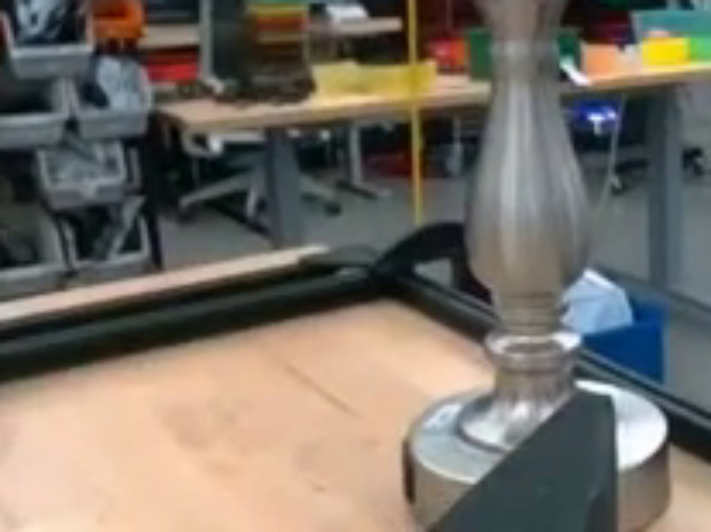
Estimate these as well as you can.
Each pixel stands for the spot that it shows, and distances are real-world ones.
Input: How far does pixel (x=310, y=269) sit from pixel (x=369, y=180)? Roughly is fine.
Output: The estimated distance from pixel (x=310, y=269) to pixel (x=369, y=180) is 3982 millimeters.
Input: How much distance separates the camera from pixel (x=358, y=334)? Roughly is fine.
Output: From the lens, pixel (x=358, y=334) is about 777 millimeters away.
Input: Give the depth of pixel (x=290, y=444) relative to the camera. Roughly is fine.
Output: Pixel (x=290, y=444) lies at roughly 617 millimeters from the camera.
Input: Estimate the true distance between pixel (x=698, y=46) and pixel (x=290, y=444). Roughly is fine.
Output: The segment joining pixel (x=698, y=46) and pixel (x=290, y=444) has a length of 2655 millimeters.
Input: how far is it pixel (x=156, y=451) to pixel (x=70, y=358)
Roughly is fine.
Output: The distance separating pixel (x=156, y=451) and pixel (x=70, y=358) is roughly 162 millimeters.
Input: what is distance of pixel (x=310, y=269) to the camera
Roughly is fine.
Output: The distance between the lens and pixel (x=310, y=269) is 880 millimeters.
